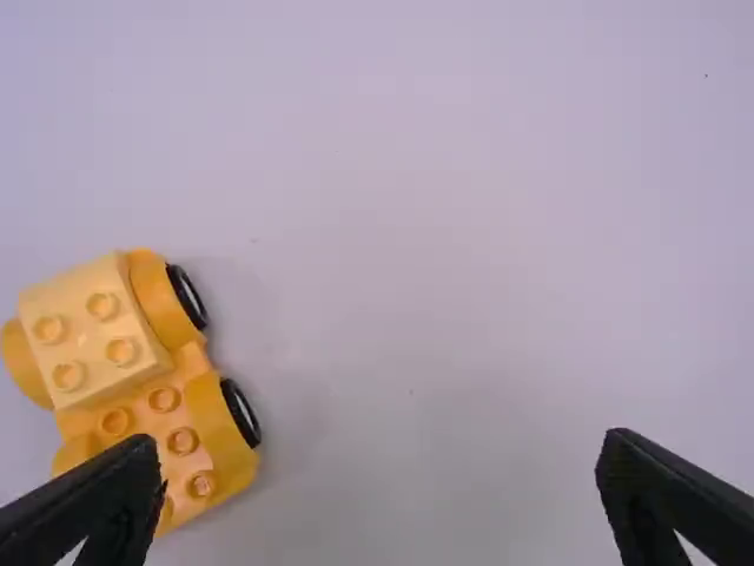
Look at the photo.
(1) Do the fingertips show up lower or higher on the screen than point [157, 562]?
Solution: The fingertips are higher in the image.
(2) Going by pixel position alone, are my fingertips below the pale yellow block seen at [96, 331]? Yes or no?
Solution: Yes.
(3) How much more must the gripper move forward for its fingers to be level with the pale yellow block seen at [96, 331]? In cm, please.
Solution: The gripper's remaining advance to be level with the pale yellow block seen at [96, 331] is 5 centimeters.
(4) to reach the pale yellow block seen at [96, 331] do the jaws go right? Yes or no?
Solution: no
